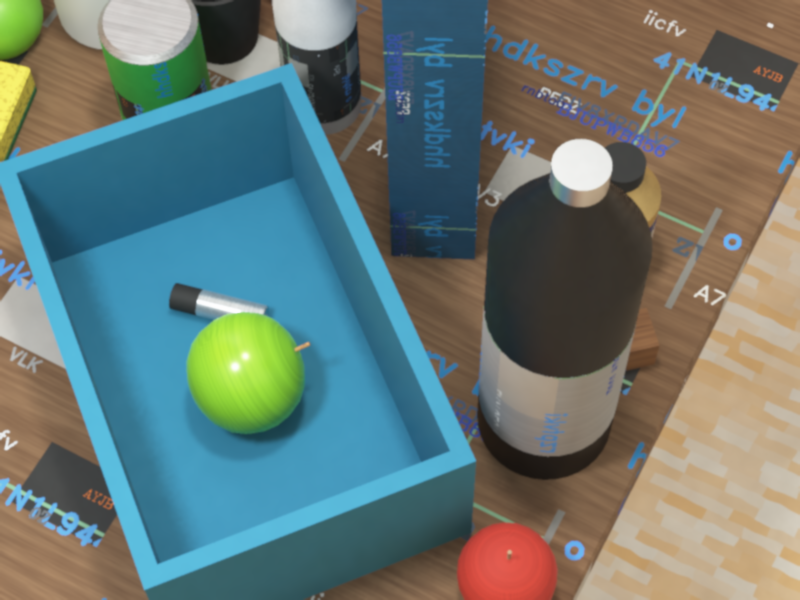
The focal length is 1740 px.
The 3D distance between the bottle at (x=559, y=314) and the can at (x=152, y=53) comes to 366 mm.
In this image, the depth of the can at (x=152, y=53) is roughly 1125 mm.
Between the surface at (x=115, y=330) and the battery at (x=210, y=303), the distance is 69 mm.
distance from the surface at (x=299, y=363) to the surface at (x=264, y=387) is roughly 36 mm
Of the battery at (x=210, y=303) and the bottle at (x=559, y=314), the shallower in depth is the bottle.
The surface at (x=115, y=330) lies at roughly 1166 mm from the camera.
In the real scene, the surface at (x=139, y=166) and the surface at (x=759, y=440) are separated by 942 mm, point to point.
